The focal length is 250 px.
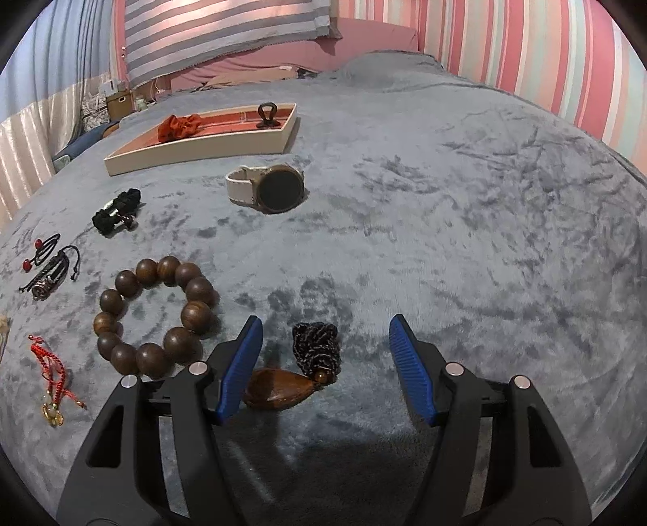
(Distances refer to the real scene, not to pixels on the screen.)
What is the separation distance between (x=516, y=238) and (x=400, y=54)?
1784 millimetres

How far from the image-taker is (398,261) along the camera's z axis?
17.7 centimetres

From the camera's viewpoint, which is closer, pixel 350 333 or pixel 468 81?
pixel 350 333

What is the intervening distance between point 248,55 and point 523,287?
206.5cm

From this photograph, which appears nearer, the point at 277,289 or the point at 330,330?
the point at 330,330

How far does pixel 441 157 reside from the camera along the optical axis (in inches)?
11.81

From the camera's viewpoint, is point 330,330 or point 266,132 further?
point 266,132

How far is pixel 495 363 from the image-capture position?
111 millimetres

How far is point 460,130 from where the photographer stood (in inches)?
13.44

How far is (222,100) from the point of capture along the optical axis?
773 millimetres

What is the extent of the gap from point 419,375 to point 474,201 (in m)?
0.232

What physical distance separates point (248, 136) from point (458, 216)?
0.270m

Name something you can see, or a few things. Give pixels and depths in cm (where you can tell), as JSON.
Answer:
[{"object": "brick-patterned tray", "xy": [202, 149], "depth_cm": 29.8}, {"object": "wooden bead bracelet", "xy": [155, 311]}, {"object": "white-strapped watch", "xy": [275, 188], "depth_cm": 20.6}, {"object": "dark tassel", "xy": [315, 348], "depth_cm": 11.8}, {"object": "wooden pendant", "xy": [279, 390], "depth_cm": 10.8}]

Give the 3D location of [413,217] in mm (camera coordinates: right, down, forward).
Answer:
(81, -36, 215)

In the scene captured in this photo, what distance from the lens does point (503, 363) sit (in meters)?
0.110

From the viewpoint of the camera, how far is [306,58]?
1420 millimetres

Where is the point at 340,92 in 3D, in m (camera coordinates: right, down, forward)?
(0.066, -0.632, 0.808)

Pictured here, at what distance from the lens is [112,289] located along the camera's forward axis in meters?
0.130
